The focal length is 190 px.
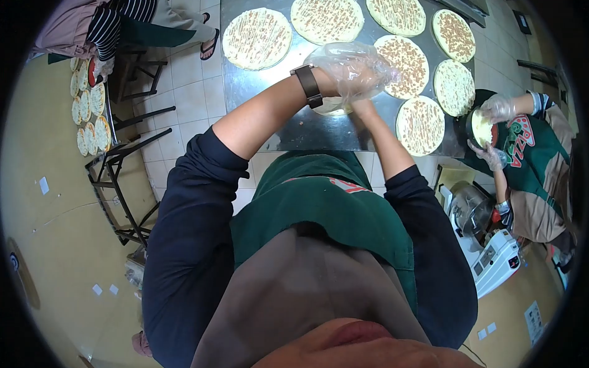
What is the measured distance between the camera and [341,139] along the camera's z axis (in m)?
0.564

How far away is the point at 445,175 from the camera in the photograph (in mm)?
1257

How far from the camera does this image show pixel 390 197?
357 millimetres

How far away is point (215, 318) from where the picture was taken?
0.101 meters

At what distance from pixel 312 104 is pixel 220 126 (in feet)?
0.387

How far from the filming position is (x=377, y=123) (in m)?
0.359

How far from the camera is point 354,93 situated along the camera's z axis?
18.9 centimetres

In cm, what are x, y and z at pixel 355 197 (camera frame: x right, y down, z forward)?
(7.4, 1.7, 22.3)

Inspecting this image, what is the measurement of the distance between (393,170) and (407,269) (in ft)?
0.788

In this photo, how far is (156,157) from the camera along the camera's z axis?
144.5 cm

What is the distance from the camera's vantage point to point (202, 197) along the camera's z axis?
0.198m

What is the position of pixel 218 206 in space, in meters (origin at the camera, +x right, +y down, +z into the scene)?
(-0.085, 0.025, 0.203)

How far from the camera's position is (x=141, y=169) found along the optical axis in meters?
1.293

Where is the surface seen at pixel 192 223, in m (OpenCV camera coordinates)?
(-0.108, 0.042, 0.180)
